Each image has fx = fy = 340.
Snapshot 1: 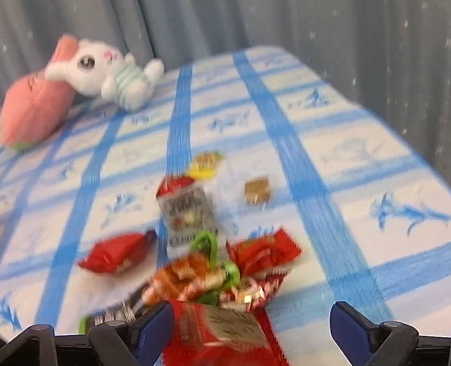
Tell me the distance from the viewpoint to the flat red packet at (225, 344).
Looking through the camera, the flat red packet at (225, 344) is about 145 millimeters away.

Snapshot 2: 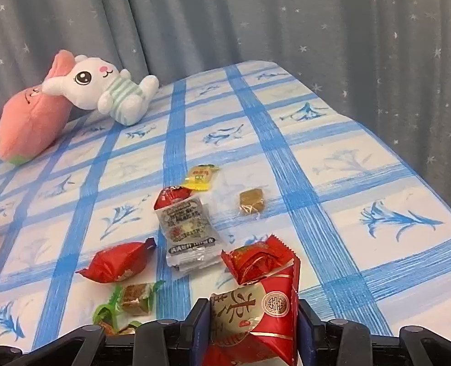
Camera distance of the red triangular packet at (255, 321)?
The red triangular packet at (255, 321) appears at a camera distance of 119 millimeters.

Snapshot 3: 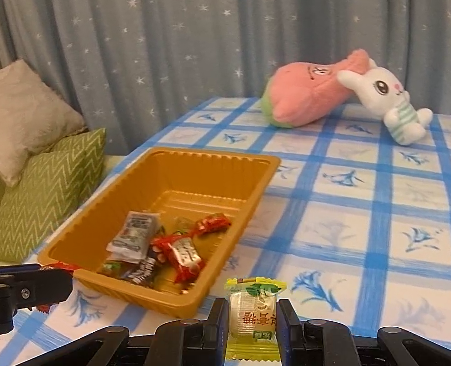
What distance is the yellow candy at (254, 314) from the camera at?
The yellow candy at (254, 314) appears at a camera distance of 135 millimeters.

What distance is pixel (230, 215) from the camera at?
From the viewpoint of this photo, pixel (230, 215) is 473 millimeters away.

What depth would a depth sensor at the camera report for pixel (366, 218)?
In this image, the depth of pixel (366, 218) is roughly 430 millimeters.

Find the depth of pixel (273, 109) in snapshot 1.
From the lens, pixel (273, 109) in snapshot 1 is about 422 millimeters away.

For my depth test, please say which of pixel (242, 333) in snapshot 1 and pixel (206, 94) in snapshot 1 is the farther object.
Of pixel (242, 333) in snapshot 1 and pixel (206, 94) in snapshot 1, the more remote from the camera is pixel (206, 94) in snapshot 1.

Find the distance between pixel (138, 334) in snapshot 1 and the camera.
The distance from the camera to pixel (138, 334) in snapshot 1 is 92 millimeters.

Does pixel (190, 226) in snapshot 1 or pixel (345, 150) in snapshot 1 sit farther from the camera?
Of pixel (190, 226) in snapshot 1 and pixel (345, 150) in snapshot 1, the one farther from the camera is pixel (345, 150) in snapshot 1.

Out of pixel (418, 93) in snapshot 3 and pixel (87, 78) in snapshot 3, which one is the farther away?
Of pixel (418, 93) in snapshot 3 and pixel (87, 78) in snapshot 3, the one sitting further away is pixel (87, 78) in snapshot 3.

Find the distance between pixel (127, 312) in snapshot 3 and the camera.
Along the camera's viewing axis, pixel (127, 312) in snapshot 3 is 347 millimeters out.

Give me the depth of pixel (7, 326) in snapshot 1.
Measured from the camera, pixel (7, 326) in snapshot 1 is 239 millimeters away.

